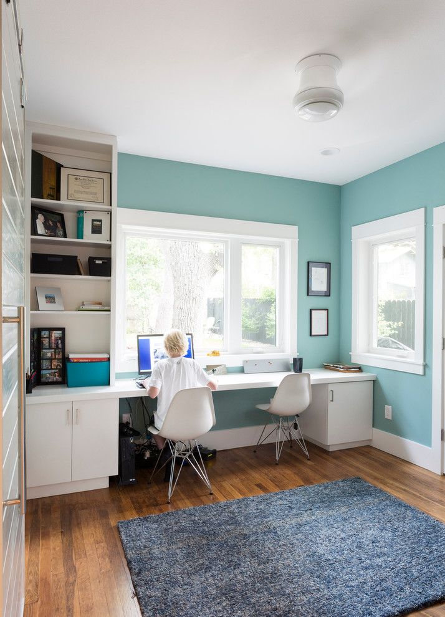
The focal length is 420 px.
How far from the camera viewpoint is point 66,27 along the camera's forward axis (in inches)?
80.7

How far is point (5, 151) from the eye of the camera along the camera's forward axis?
1001mm

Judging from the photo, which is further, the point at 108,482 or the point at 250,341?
the point at 250,341

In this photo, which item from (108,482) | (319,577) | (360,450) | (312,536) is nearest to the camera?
(319,577)

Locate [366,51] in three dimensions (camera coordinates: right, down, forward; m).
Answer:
(0.76, -1.36, 2.20)

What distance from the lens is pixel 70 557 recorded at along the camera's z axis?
7.54 feet

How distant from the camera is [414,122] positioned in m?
3.06

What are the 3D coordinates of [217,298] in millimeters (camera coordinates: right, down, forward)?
(-53, -104, 4203)

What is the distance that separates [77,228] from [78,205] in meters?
0.22

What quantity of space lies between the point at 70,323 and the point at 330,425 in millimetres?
2539

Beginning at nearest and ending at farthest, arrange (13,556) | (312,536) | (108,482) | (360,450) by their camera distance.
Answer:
(13,556) → (312,536) → (108,482) → (360,450)

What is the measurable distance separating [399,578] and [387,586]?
10 centimetres

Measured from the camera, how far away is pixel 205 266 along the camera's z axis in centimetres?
415

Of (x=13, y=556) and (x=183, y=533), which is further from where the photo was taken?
(x=183, y=533)

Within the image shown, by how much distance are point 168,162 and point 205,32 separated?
1.84 metres

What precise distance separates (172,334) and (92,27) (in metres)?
1.96

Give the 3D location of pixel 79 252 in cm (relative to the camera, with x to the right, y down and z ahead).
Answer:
(-119, -47, 346)

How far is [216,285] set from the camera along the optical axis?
420 cm

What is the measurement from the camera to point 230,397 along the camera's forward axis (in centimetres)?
411

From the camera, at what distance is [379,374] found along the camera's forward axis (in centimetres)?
414

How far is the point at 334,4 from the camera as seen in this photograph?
187 centimetres

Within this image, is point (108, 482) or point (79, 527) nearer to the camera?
point (79, 527)

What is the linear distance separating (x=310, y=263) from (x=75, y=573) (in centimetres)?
345
